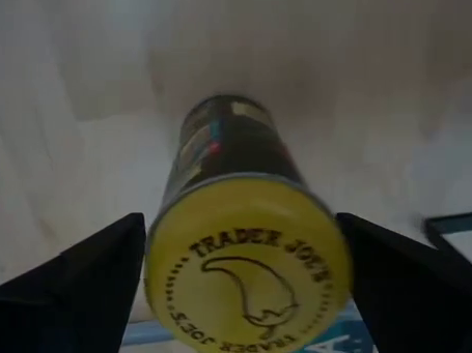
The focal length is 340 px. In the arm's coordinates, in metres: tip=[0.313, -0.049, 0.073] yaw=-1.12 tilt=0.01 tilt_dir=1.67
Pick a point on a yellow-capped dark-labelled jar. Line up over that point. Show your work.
Yellow-capped dark-labelled jar: pixel (241, 240)
Spot straight below the gripper: (240, 224)
Error right in the image ≈ -0.002 m
Error up in the image ≈ 0.016 m (measured in the arm's xy plane; from this camera angle, the point appears below the landing spot)
Image right, in the arm's axes = (cos(yaw), sin(yaw)) = (cos(-1.12), sin(-1.12)) = (0.436, -0.900)
Image up, in the arm's axes = (-sin(yaw), cos(yaw)) = (0.900, 0.436)
Move = error right * image right + error up * image up = -0.002 * (0.436, -0.900) + 0.016 * (0.900, 0.436) = (0.014, 0.009) m
Target = tip + move = (0.313, -0.049) + (0.014, 0.009) = (0.327, -0.040) m
Distance to move = sqrt(0.014^2 + 0.009^2) = 0.017 m
Lined up already (within 0.02 m)? 0.017 < 0.02, so yes
